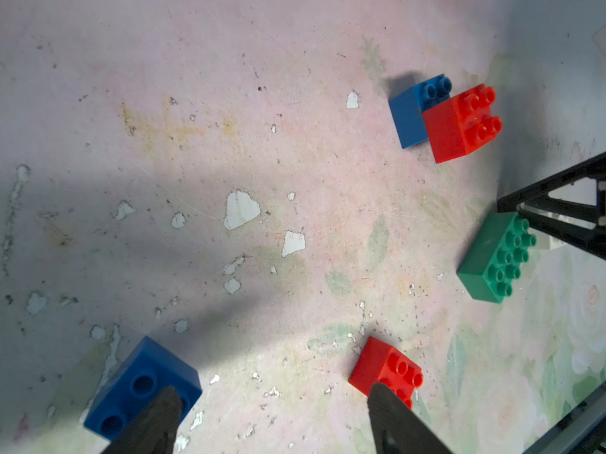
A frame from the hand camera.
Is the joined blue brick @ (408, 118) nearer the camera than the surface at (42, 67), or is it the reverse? surface at (42, 67)
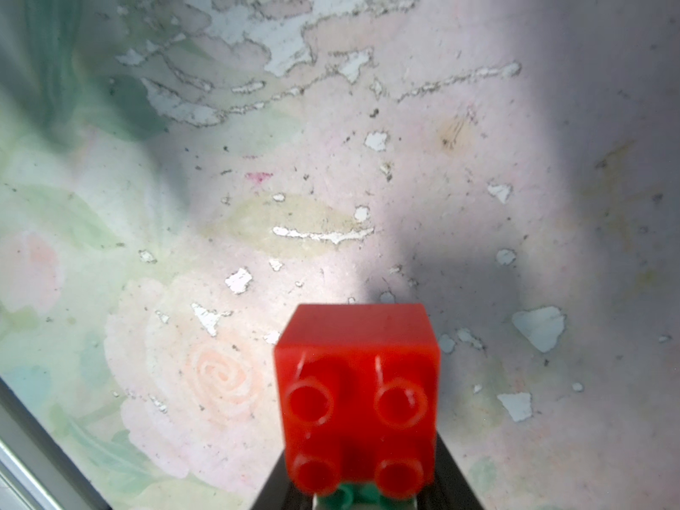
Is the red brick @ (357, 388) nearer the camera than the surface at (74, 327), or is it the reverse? red brick @ (357, 388)
